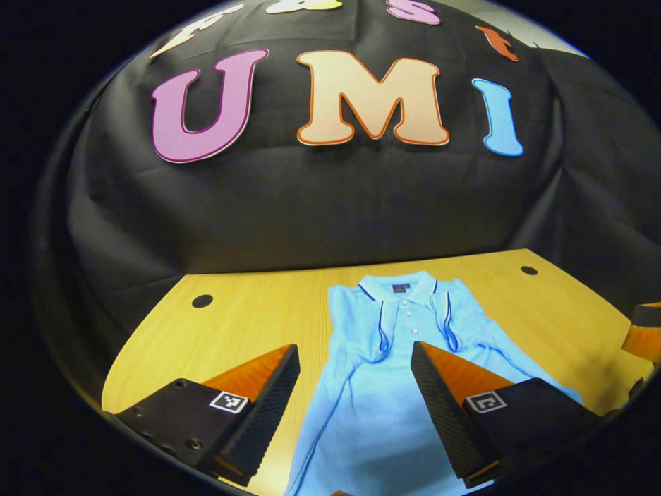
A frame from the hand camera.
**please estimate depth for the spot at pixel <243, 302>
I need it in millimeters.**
Close to 430 mm.

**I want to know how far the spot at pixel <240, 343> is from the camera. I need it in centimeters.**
It's 31.6 cm away.

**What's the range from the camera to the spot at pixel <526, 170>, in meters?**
It's 0.424 m away.

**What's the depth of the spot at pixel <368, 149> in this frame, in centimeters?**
It's 42.0 cm away.

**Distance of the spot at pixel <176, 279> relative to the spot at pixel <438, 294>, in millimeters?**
Close to 673 mm.

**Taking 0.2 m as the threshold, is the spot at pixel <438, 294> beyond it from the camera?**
yes

